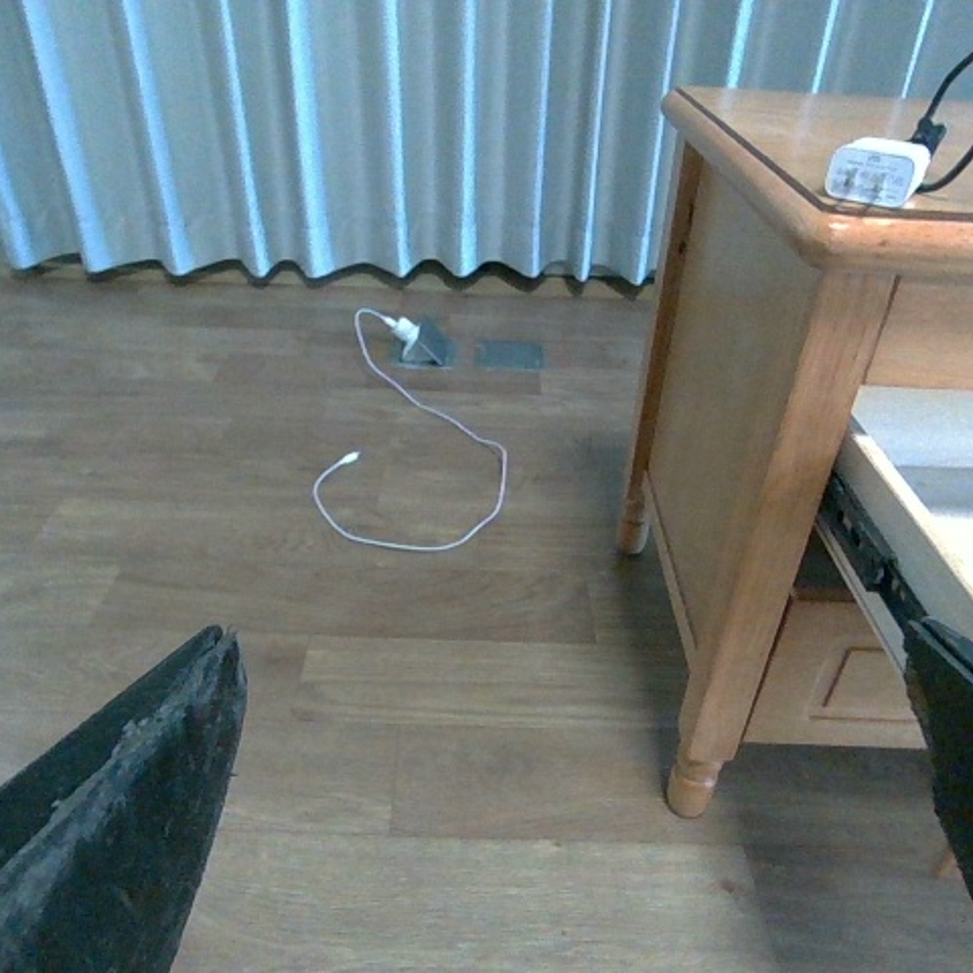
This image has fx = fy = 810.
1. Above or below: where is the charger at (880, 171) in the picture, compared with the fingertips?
above
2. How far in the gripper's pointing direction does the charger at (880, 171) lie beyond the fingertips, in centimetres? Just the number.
32.3
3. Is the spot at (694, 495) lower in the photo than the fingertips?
no
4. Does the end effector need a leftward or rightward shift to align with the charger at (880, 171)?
right
